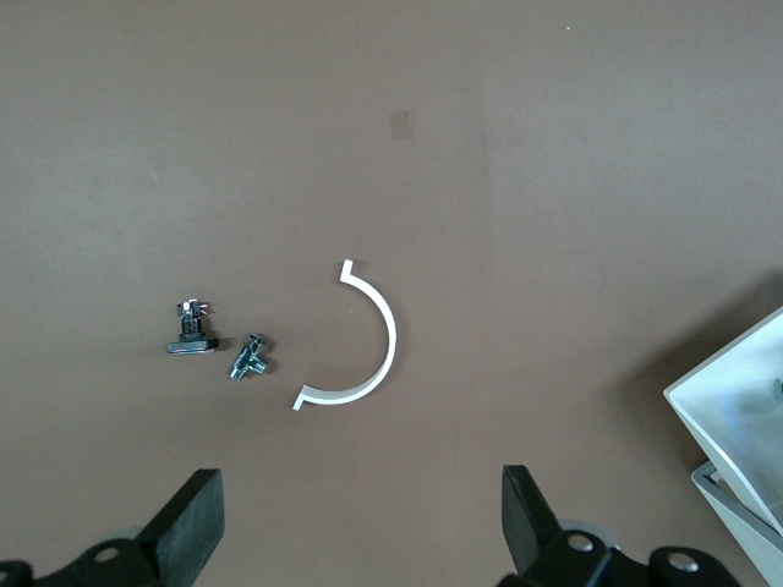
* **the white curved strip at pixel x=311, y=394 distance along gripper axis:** 41.4 centimetres.
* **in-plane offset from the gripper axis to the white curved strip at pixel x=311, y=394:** Left by 9.4 centimetres and down by 9.2 centimetres.
